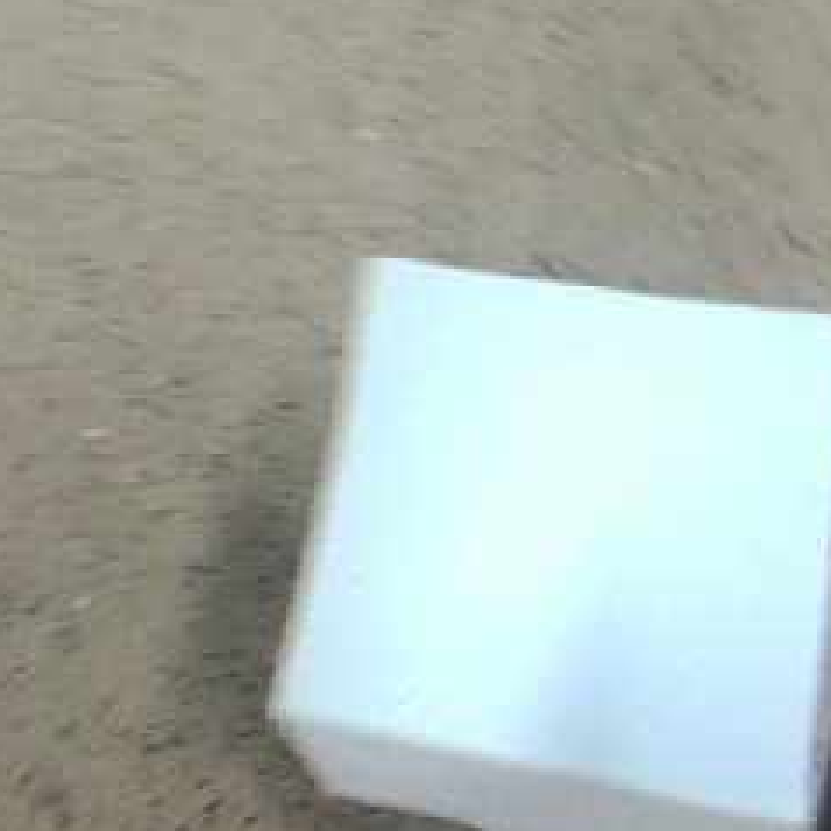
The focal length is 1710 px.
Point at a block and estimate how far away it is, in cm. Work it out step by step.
Location: (556, 644)
Edges: (305, 555), (825, 623)
Apparent size = sqrt((825 - 305)^2 + (623 - 555)^2) = 524 px
Real size ≈ 5.8 cm
Depth = focal length * real size / apparent size = 1710 * 5.8 / 524 = 18.9 cm
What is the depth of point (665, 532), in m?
0.196
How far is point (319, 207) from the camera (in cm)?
35.4
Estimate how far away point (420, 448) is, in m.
0.203
